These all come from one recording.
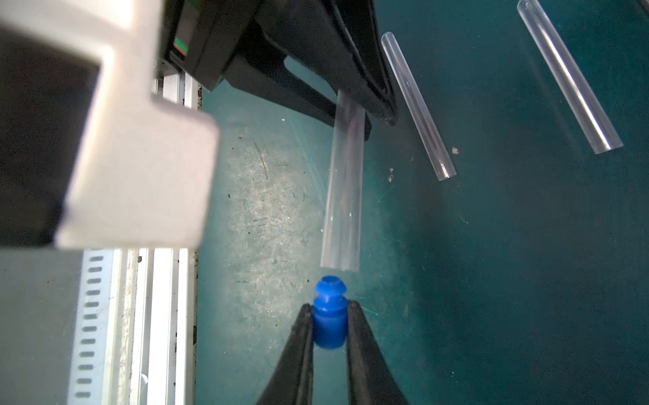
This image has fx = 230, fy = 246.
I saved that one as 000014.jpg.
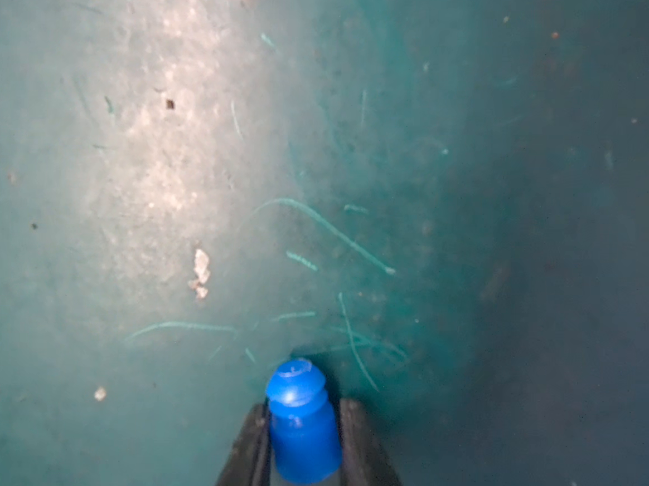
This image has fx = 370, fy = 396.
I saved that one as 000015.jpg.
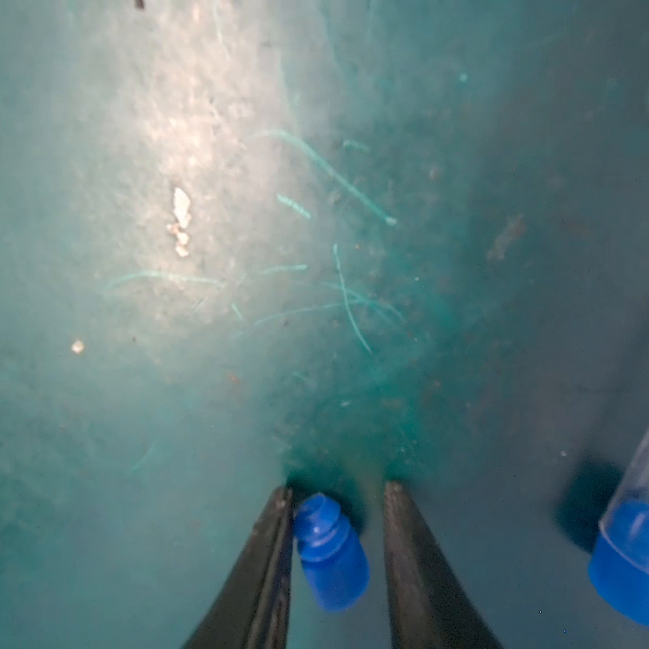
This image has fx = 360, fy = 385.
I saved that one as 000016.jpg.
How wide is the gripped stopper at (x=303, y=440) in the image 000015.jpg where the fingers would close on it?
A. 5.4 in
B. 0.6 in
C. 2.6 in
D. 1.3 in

B

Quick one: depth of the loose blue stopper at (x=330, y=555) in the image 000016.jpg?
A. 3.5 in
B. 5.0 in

A

